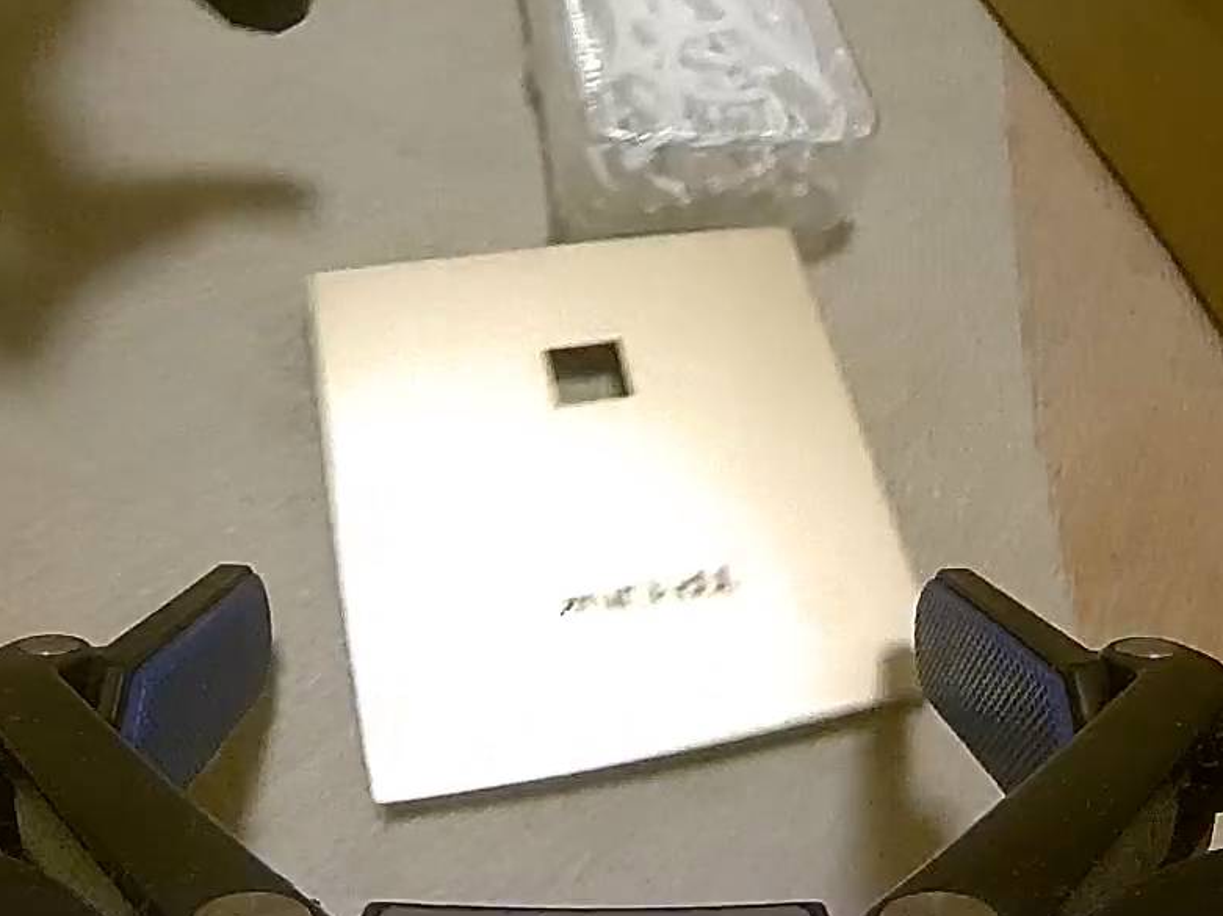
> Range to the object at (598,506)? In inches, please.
6.7 inches, roughly.
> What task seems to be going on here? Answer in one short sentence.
The gripper seems to be approaching the flat square object, perhaps to pick it up.
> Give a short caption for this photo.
Gripper above a pale square panel
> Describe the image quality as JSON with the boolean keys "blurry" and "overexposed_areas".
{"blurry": true, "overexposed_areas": true}
